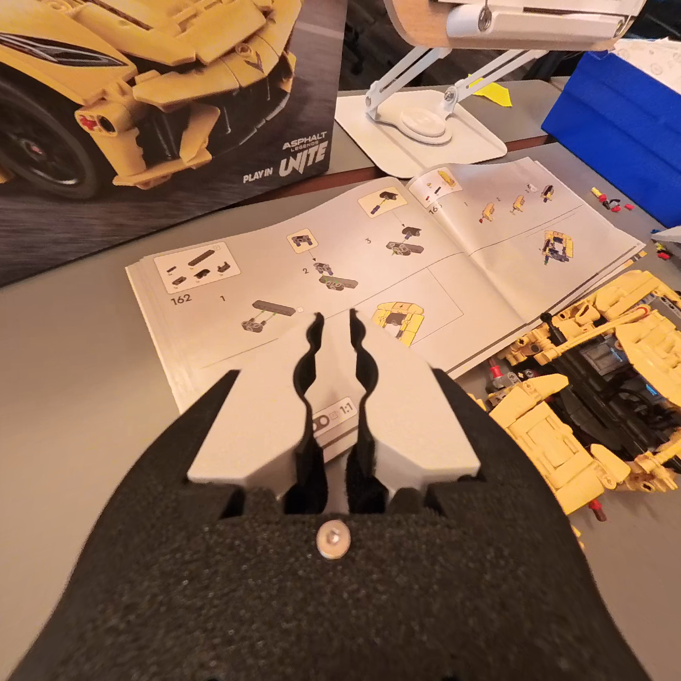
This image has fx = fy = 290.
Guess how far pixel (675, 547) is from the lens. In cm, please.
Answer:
19.6cm or so.
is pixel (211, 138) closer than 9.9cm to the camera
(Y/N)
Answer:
N
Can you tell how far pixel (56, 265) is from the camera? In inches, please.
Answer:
Pixel (56, 265) sits about 7.8in away.
